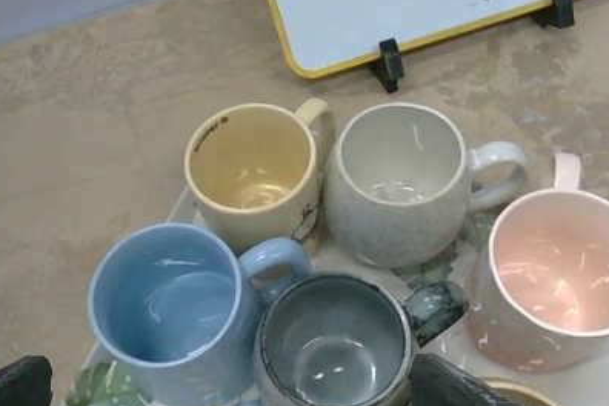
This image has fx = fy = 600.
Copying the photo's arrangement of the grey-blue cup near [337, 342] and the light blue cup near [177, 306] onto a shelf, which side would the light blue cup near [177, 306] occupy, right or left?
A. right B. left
B.
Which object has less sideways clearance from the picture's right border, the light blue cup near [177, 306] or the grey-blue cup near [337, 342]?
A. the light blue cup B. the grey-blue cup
B.
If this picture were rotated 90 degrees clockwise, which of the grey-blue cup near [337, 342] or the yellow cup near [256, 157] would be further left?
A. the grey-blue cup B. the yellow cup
A.
